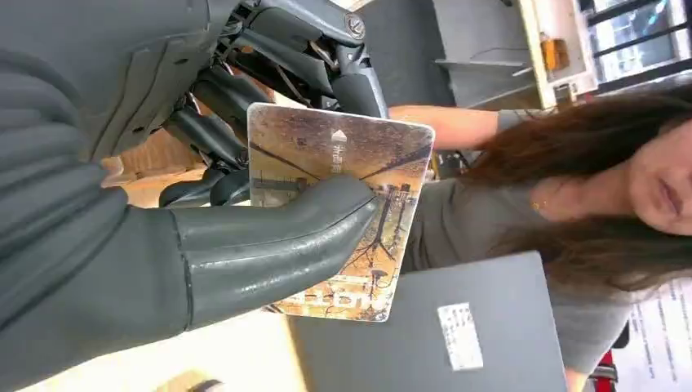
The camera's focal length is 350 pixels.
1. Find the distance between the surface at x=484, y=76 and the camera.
249.8 cm
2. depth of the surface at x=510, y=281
31.4 cm
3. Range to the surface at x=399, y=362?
34.2 cm
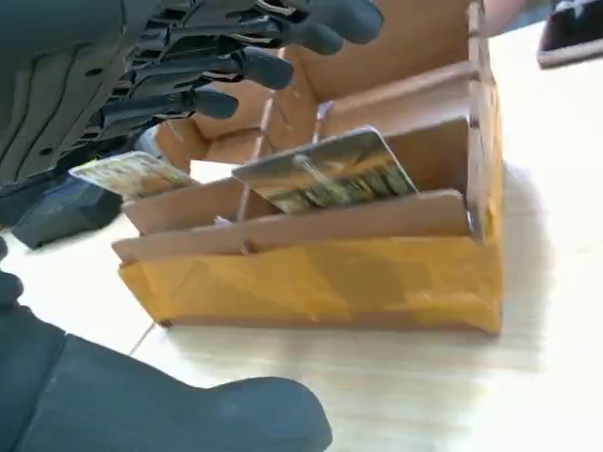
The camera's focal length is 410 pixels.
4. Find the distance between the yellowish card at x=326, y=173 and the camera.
14.2 cm
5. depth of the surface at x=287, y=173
14.6 cm
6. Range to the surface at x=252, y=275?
19.7 cm
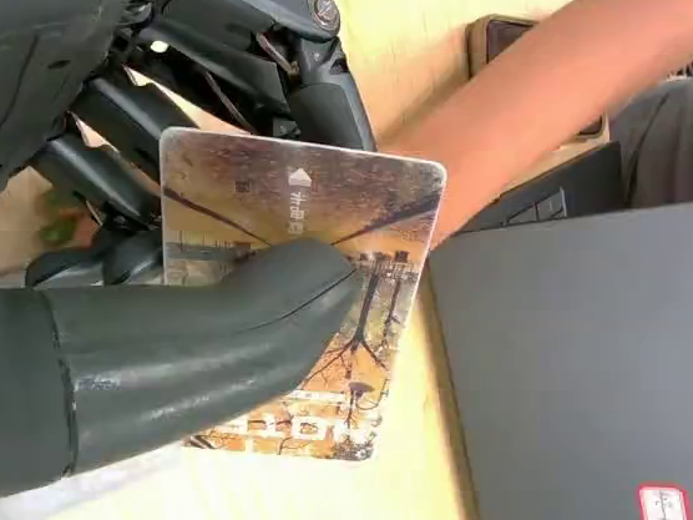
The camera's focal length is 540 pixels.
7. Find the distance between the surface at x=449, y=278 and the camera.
30.7 cm
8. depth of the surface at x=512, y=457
31.7 cm
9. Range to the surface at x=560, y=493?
30.8 cm
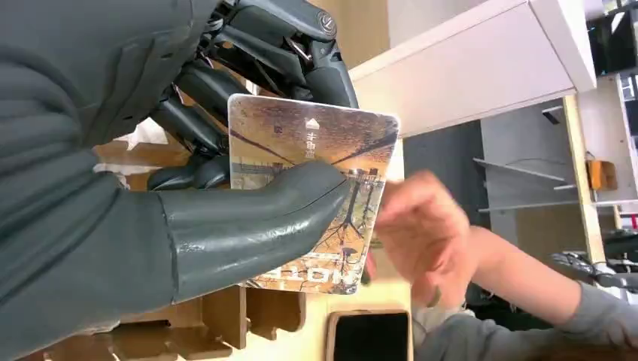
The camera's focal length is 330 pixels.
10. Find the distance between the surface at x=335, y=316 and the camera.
36.6 cm
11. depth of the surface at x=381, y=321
42.1 cm
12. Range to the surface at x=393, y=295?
46.8 cm
